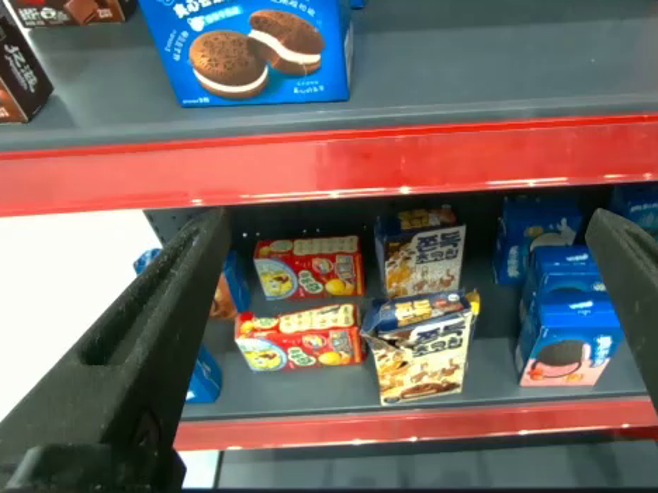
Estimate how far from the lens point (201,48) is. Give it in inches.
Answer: 10.7 in
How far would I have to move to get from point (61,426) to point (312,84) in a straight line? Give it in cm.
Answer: 24.1 cm
